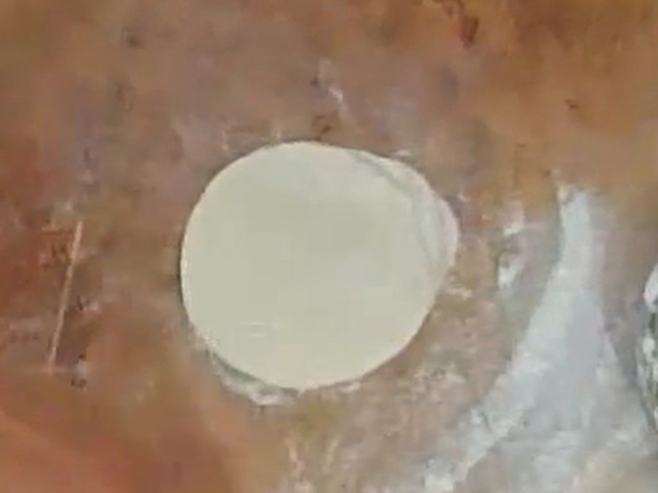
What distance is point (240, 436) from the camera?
1.460 feet

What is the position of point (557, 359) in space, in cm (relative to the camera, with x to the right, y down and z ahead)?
(9.6, 4.8, 45.8)

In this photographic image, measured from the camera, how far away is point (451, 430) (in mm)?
446

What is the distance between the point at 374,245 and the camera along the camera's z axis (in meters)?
0.477

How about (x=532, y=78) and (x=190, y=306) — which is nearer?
(x=190, y=306)

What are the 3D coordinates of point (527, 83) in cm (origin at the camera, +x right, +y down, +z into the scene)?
(9.3, -7.6, 52.3)

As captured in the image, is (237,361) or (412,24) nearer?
(237,361)

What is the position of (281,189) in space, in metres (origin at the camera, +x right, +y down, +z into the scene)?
(-0.020, -0.025, 0.487)

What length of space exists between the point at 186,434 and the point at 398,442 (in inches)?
3.40

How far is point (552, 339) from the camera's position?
0.463 metres

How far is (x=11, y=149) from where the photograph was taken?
503 millimetres

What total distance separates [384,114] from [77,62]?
145mm

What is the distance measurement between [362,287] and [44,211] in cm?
14.3

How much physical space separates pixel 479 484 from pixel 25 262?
214mm

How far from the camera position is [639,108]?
521 millimetres

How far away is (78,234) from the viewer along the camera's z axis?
0.484 m

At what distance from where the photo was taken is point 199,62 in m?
0.524

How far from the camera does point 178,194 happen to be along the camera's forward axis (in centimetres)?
49.1

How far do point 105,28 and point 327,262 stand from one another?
161 mm

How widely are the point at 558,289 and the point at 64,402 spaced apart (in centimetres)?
21.4
